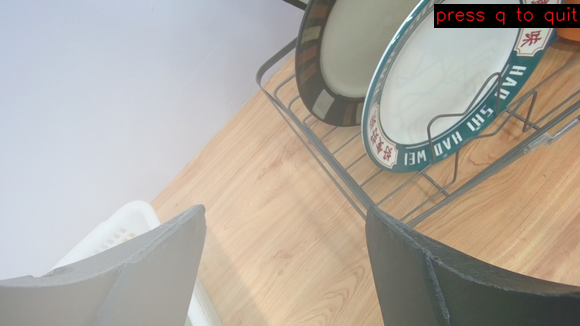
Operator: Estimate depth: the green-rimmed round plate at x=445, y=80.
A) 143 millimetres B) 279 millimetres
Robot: B
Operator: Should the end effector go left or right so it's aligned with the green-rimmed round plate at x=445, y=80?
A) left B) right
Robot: B
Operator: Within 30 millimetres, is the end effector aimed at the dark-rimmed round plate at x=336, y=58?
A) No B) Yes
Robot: A
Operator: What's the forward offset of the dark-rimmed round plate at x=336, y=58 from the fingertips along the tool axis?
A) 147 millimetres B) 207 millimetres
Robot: B
